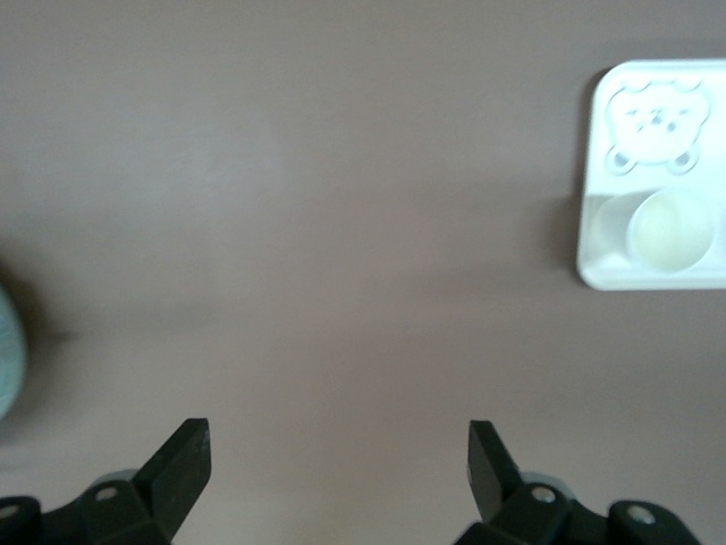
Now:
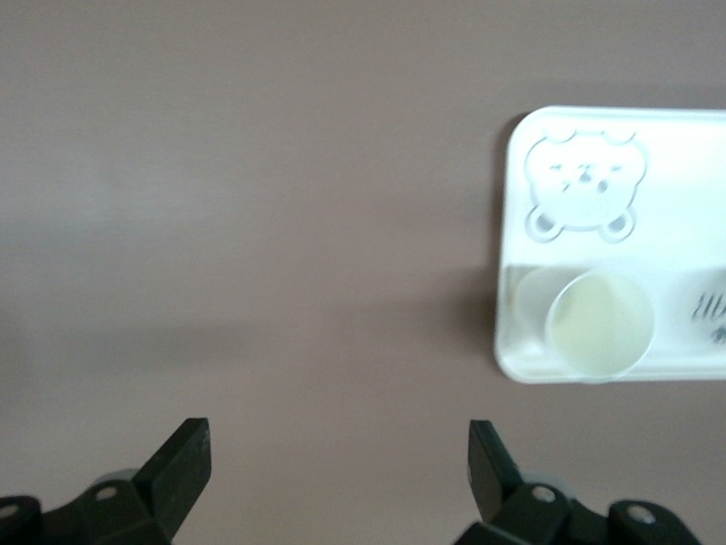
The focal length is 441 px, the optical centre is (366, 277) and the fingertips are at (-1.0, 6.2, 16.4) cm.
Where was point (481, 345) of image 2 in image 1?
[565, 261]
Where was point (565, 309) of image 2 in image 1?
[640, 226]
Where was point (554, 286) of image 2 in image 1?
[629, 210]
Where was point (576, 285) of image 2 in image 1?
[647, 209]
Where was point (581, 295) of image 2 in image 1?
[653, 216]
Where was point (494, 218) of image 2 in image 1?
[579, 156]
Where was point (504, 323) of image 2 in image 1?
[585, 242]
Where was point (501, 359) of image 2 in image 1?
[583, 271]
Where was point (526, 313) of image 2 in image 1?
[605, 233]
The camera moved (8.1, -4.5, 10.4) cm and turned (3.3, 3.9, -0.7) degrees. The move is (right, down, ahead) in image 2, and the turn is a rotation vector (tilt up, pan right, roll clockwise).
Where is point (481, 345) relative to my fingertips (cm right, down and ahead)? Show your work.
Match in image 1: (565, 261)
Lens distortion: small
Corrected for the turn = (565, 261) rotated by (-3.3, -3.9, 0.7) degrees = (530, 289)
Shift in y = 289 - 345 = -56 px
Pixels from centre = 289 - 277 = 12 px
Depth = (focal length * move down - pixels from centre * move ahead) / shift = (441 * (-4.5) - 12 * 10.4) / (-56) = (-1984.5 - 124.8) / (-56) = -2109.3 / (-56) = 37.7 cm
Right of the camera = (x - centre x) * depth / focal length = (481 - 366) * 37.7 / 441 = 9.8 cm
Down from the camera = (y - centre y) * depth / focal length = (345 - 277) * 37.7 / 441 = 5.8 cm
Offset = (right, down, depth) - fingertips = (9.8, 5.8, 37.7) - (-1.0, 6.2, 16.4) = (10.8, -0.4, 21.3) cm
Would closing now pinch that exact spot? no
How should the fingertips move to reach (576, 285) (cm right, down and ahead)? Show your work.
Match in image 1: (647, 209)
Lens distortion: small
Corrected for the turn = (647, 209) rotated by (-3.3, -3.9, 0.7) degrees = (605, 240)
Shift in y = 240 - 285 = -45 px
Pixels from centre = 240 - 277 = -37 px
Depth = (focal length * move down - pixels from centre * move ahead) / shift = (441 * (-4.5) - (-37) * 10.4) / (-45) = (-1984.5 - (-384.8)) / (-45) = -1599.7 / (-45) = 35.5 cm
Right of the camera ~ 17.1 cm
Down from the camera ~ 0.7 cm
Offset = (right, down, depth) - fingertips = (17.1, 0.7, 35.5) - (-1.0, 6.2, 16.4) = (18.1, -5.5, 19.1) cm
Would closing now pinch that exact spot? no
